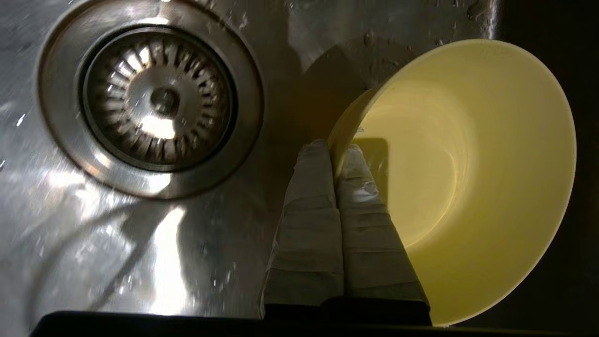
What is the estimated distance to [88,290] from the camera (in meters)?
0.182

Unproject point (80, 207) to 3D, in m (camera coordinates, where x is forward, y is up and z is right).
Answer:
(0.176, -0.022, -0.131)

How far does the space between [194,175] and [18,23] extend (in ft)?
0.395

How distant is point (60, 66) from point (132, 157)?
6.1cm

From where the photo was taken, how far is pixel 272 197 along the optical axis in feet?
0.704

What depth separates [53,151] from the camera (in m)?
0.174

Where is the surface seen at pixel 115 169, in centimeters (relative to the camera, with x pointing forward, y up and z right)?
(17.8, 0.0, -11.1)

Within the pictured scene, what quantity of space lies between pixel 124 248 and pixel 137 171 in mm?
49

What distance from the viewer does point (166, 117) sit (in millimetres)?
183

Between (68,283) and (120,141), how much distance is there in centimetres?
9.2

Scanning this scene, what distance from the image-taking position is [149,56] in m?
0.176

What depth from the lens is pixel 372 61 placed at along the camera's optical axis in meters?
0.227

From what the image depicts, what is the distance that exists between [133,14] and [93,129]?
0.070m

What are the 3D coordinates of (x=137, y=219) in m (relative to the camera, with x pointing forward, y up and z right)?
(0.185, -0.031, -0.101)

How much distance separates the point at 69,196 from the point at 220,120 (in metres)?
0.098

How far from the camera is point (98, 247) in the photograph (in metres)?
0.180

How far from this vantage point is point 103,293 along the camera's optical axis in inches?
7.22

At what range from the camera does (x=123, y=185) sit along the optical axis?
0.181 metres
